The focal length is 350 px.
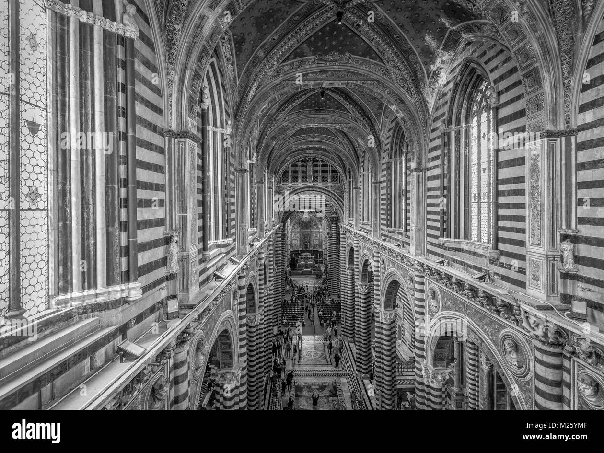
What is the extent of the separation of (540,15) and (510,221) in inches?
180

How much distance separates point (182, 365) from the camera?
7.15 m

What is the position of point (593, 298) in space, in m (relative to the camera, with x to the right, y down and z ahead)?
(5.57, 1.38, 6.79)

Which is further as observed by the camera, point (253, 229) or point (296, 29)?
point (253, 229)

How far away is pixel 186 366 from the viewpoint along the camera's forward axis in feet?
24.1

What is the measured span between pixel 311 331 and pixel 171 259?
1130 inches

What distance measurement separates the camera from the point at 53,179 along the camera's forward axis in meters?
4.55

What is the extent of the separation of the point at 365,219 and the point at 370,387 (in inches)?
460

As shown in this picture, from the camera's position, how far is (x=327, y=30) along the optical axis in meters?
12.9

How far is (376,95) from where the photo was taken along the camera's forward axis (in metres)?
15.3

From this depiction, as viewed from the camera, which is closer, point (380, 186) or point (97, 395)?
point (97, 395)

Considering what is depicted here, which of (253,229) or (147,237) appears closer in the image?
(147,237)

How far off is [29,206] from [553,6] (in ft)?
32.3

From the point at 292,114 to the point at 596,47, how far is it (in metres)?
17.1

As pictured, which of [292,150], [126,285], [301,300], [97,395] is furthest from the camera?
[301,300]

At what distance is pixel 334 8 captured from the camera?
38.1 feet

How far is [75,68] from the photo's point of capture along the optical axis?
4.74m

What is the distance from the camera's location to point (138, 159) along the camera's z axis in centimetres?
586

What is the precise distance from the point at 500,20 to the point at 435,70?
181 inches

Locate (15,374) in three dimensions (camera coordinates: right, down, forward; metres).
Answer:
(-2.88, 1.49, 3.53)

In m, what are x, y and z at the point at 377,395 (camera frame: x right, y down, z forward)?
(4.59, 10.35, 21.69)

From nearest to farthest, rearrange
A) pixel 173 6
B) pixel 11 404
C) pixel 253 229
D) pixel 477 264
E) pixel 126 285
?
pixel 11 404 → pixel 126 285 → pixel 173 6 → pixel 477 264 → pixel 253 229

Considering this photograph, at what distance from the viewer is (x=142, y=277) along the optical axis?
5.95 metres
